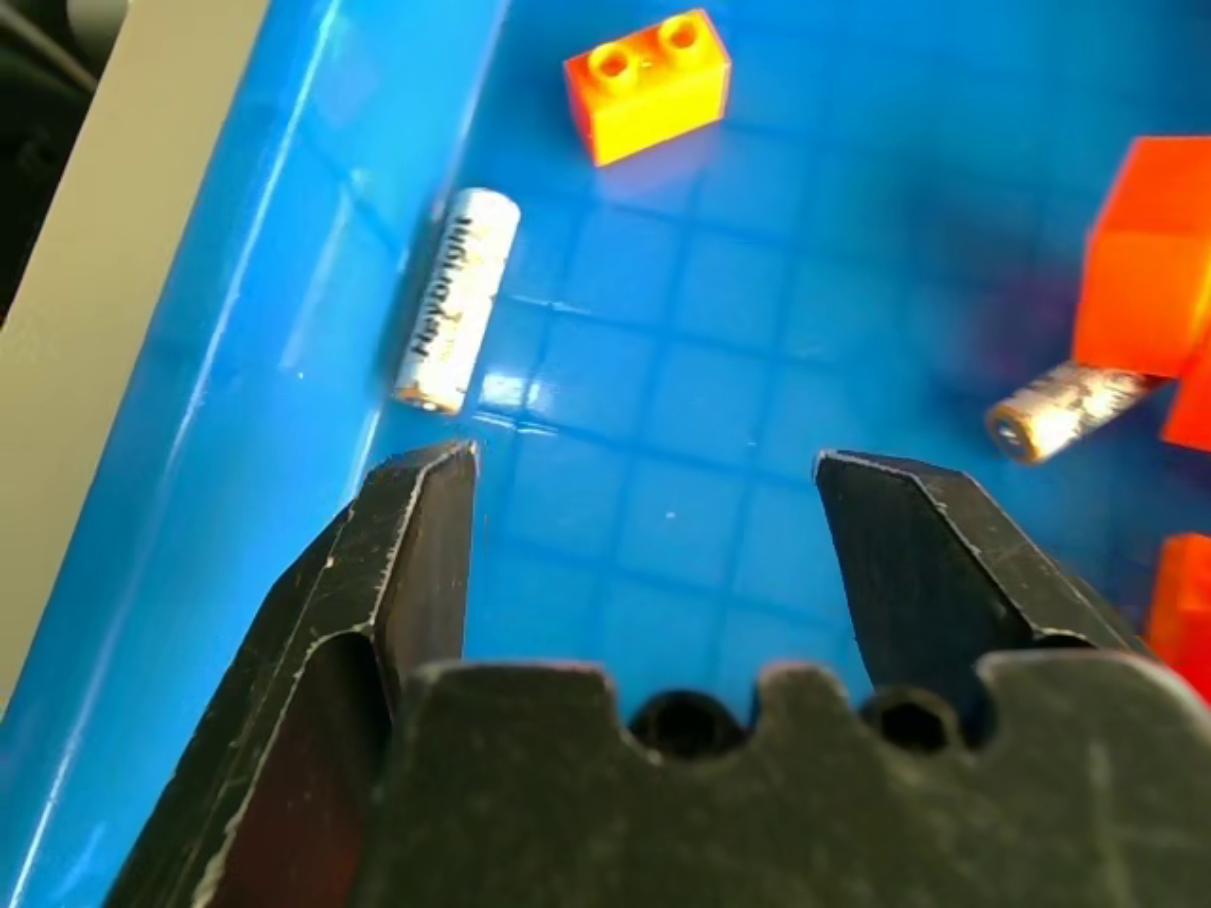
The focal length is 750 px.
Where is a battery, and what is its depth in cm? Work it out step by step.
Position in the image: (455, 296)
Edge pixels: (424, 409), (491, 192)
Span in the image = √((491 − 424)² + (409 − 192)²) = 227 px
Real span ≈ 4.8 cm
Distance from the camera = focal length × real span ÷ span in the image = 750 × 4.8 ÷ 227 = 15.9 cm
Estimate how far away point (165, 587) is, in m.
0.10
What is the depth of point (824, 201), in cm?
16.4
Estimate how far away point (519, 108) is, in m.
0.17
